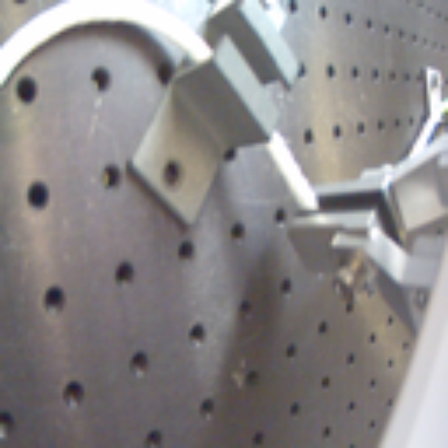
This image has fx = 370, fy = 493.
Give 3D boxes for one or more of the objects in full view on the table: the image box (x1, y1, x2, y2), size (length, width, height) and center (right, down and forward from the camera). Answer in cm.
1. grey metal angle bracket: [130, 38, 276, 224]; [3.7, 2.9, 2.9]; [-0.7, -2.1, 12.2] cm

